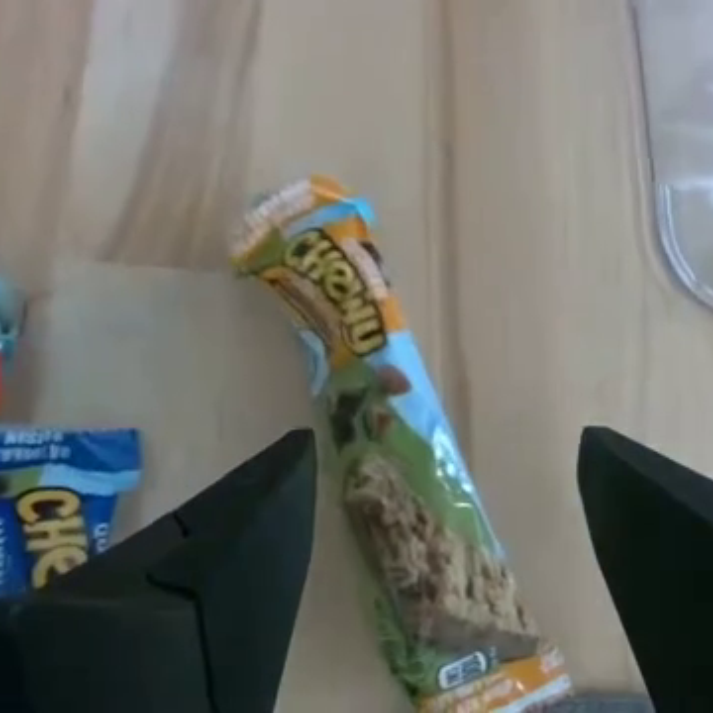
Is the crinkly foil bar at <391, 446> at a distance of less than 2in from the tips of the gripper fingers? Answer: yep
